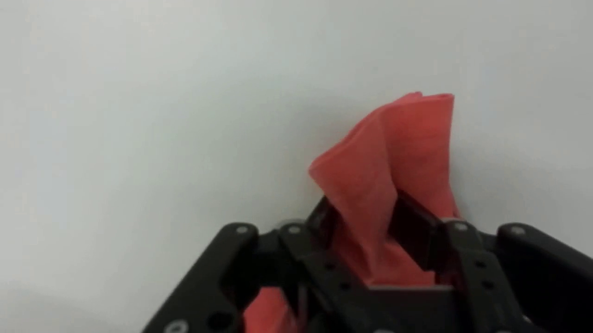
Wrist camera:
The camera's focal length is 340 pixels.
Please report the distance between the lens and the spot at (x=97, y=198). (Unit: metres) Approximately 0.151 metres.
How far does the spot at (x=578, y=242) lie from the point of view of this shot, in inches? Roughly 7.4 inches.
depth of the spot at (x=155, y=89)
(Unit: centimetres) Depth: 14.6 centimetres.
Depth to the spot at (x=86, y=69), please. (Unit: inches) 5.5 inches or so.
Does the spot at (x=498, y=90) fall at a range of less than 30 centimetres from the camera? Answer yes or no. yes
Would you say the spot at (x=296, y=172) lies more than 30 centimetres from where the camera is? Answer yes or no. no
